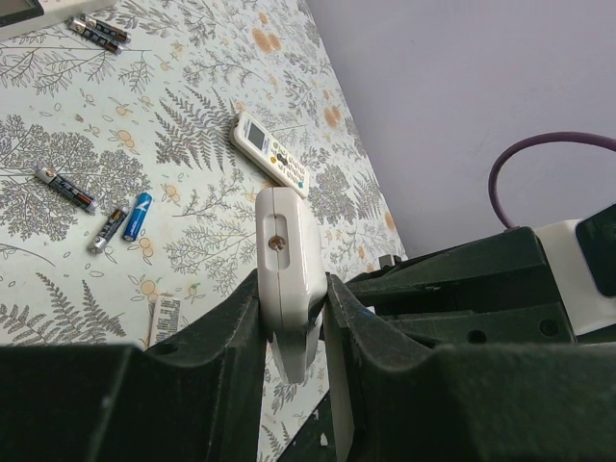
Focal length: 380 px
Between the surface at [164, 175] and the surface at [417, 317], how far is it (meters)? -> It's about 0.260 meters.
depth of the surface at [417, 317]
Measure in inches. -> Estimated at 7.2 inches.
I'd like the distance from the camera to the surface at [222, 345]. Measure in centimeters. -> Looks like 7.8 centimeters.
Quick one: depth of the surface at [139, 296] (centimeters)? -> 28.9 centimeters from the camera.
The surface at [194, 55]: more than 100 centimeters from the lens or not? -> No
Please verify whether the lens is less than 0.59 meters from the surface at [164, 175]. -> Yes
